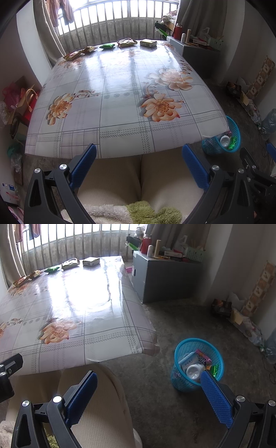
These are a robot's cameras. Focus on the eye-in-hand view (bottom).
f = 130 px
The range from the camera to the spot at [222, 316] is 102.2 cm.
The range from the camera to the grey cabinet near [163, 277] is 96.8 cm.
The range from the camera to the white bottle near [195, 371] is 45.7 cm.
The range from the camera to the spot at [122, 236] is 163.6 cm.
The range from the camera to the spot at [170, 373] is 69.3 cm.
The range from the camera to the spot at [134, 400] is 58.5 cm.
